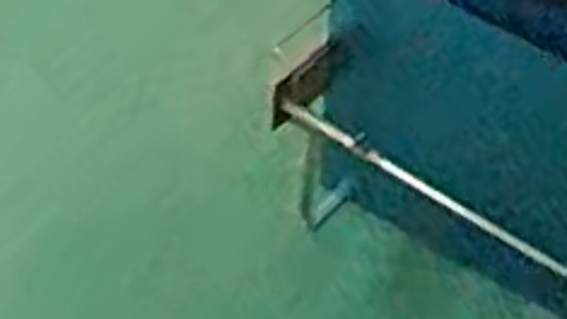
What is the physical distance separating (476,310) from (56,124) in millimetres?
706

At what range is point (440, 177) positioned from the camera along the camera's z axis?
1860 millimetres

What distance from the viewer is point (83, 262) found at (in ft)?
6.484

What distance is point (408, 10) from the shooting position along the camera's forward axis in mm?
1866

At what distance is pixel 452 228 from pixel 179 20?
2.210 ft

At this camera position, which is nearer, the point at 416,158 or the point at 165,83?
the point at 416,158

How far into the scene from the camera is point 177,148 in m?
2.052

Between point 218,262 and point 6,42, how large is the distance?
0.512 meters

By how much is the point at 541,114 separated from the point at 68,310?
0.706 m

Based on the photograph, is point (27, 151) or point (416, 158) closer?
point (416, 158)

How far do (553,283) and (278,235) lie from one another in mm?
393

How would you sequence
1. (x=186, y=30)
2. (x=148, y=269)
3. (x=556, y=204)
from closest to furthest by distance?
(x=556, y=204) → (x=148, y=269) → (x=186, y=30)

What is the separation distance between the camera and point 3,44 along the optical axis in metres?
2.151

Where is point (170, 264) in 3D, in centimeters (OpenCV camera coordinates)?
(-15.9, 14.8, 195.6)

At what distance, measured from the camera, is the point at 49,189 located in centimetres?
205.0

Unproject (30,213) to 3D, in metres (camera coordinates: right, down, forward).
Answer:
(-0.368, 0.079, 2.027)

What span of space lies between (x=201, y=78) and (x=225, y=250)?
0.316 metres

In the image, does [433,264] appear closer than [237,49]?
Yes

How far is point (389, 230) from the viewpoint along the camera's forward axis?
1.867m

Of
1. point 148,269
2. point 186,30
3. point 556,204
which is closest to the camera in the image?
point 556,204

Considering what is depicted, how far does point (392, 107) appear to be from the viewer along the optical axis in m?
1.880

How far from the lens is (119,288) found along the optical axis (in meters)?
1.947

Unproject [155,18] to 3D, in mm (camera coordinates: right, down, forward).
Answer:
(-206, -228, 2230)
